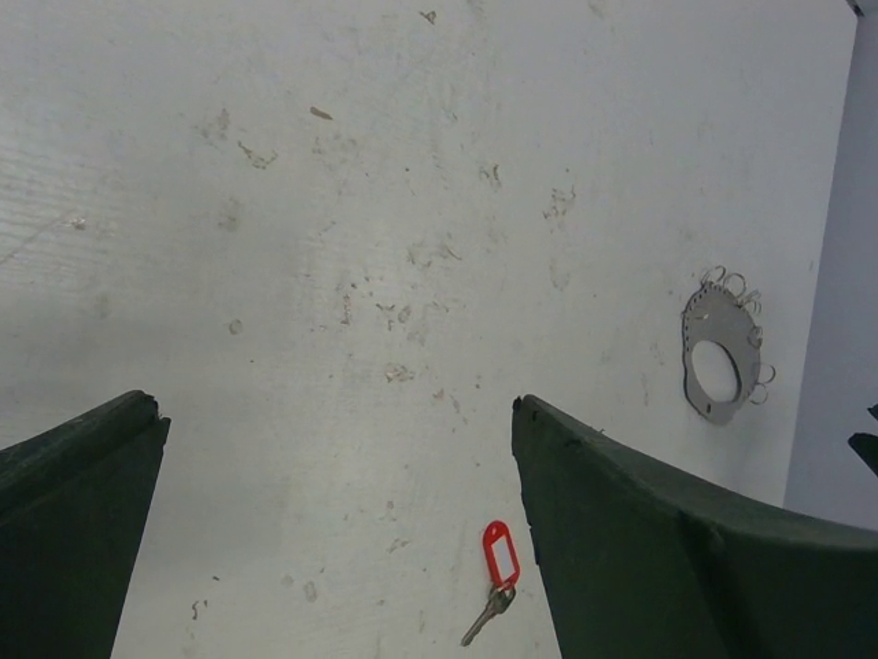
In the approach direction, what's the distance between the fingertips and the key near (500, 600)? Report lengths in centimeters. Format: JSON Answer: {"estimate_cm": 3.4}
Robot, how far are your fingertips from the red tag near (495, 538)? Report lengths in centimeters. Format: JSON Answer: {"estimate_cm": 28.5}
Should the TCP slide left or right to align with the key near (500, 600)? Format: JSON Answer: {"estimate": "right"}
